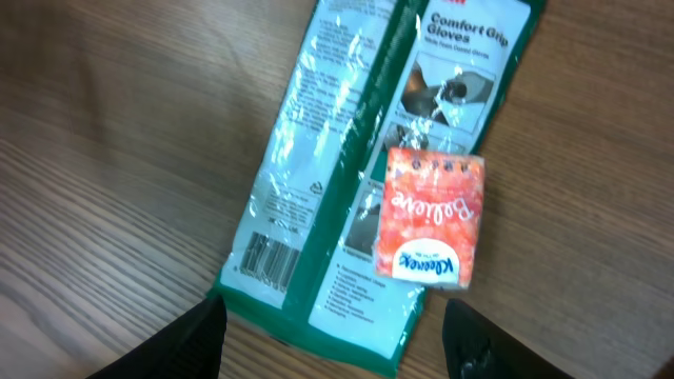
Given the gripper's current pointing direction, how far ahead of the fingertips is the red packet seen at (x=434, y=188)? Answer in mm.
Around 98 millimeters forward.
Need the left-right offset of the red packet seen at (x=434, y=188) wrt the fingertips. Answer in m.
Should be 0.054 meters to the right.
